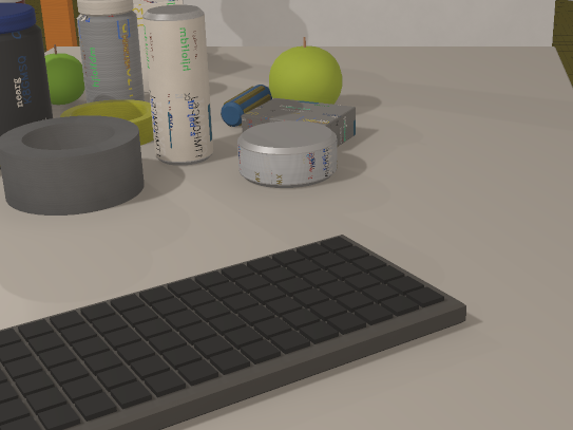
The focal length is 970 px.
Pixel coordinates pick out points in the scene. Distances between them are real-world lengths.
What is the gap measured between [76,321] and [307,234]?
0.211m

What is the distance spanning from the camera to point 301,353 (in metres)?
0.527

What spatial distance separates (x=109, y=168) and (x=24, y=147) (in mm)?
71

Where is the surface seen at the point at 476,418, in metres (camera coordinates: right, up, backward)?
(0.096, -0.103, -0.489)

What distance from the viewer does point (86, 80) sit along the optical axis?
1.005 metres

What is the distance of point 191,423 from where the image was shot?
49.3cm

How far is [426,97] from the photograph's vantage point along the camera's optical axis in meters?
1.050

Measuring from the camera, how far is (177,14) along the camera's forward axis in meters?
0.819

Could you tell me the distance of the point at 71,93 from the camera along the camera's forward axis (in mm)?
1052

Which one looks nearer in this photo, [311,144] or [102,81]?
[311,144]

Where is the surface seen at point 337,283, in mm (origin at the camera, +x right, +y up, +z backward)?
(31, -42, -599)

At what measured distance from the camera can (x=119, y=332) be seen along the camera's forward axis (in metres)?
0.550

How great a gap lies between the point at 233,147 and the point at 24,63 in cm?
20.2

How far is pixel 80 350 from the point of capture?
1.747 feet

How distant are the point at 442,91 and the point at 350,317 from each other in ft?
1.859
